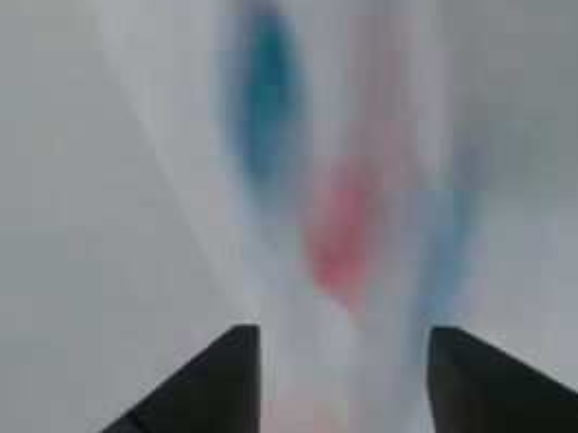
The distance between the lens and point (489, 68) is 14.0 centimeters.
The distance between the lens and point (434, 154) is 14.9 centimeters.
The distance between the lens and point (342, 22) is 14.9 centimeters.
The distance between the lens and point (340, 267) is 16.6 centimeters.
The distance between the lens and point (281, 18) is 15.4 centimeters.
The distance between the lens and point (268, 208) is 16.9 centimeters.
In camera coordinates, point (364, 337) has a depth of 17.0 centimeters.
The Euclidean distance from point (364, 337) to point (340, 267) measures 1.9 centimeters.
